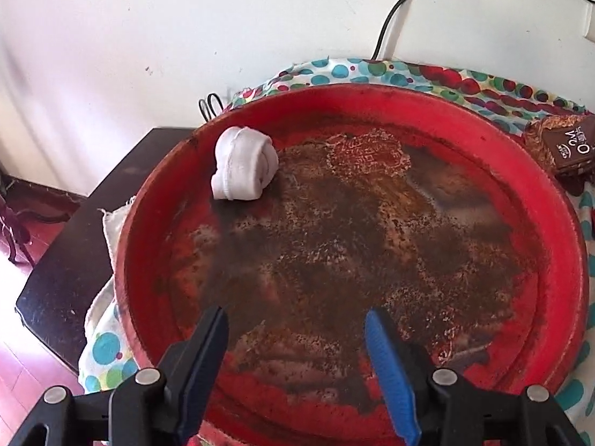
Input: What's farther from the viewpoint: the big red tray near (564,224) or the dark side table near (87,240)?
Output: The dark side table.
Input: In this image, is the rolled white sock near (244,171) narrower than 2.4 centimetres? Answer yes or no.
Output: No.
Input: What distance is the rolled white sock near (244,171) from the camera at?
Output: 23.3 centimetres.
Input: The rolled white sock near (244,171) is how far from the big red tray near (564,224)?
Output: 23.8 centimetres.
